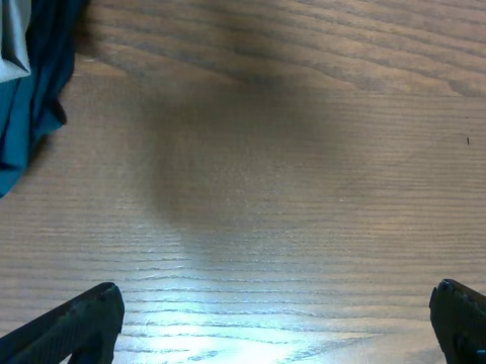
[INFO] in-plane offset from the gripper's centerline to the navy garment @ (4, 112) (m; positive means right and up): -0.141, 0.031
[INFO] end effector advance needed to reach the navy garment @ (4, 112) (m): 0.097
